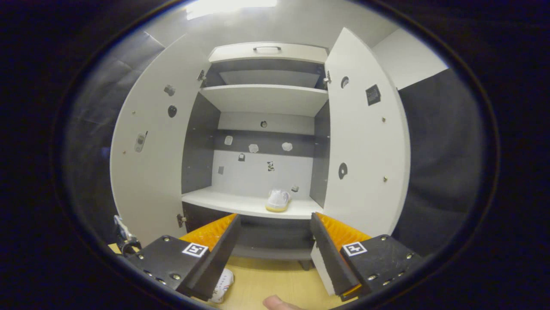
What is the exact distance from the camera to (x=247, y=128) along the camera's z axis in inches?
25.88

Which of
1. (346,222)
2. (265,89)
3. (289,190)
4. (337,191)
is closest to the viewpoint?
(346,222)

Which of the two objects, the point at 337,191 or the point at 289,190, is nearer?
the point at 337,191

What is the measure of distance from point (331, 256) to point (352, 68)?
0.355m

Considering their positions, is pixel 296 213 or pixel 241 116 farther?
pixel 241 116

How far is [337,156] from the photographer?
31.5 centimetres

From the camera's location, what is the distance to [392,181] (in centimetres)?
12.5

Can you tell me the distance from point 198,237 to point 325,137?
1.542 feet

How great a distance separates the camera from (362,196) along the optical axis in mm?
190

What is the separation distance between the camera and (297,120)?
661 millimetres

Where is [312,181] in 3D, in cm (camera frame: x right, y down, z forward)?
(17.2, 12.4, 62.7)

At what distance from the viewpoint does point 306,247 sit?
1.349 feet

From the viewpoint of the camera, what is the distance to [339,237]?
88mm

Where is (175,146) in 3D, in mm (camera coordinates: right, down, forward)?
(-296, -41, 331)

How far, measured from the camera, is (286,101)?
516mm

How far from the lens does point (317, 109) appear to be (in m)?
0.558

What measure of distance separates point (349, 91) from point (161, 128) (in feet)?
1.522

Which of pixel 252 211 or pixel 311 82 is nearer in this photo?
pixel 252 211

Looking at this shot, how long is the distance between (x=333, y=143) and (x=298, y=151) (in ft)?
1.020

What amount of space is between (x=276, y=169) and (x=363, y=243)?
0.596 m

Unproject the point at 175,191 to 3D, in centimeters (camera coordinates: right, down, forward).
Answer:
(-30.5, 11.4, 32.6)

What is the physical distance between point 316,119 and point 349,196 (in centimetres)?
49.1

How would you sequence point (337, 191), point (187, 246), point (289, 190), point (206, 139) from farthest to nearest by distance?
point (289, 190)
point (206, 139)
point (337, 191)
point (187, 246)
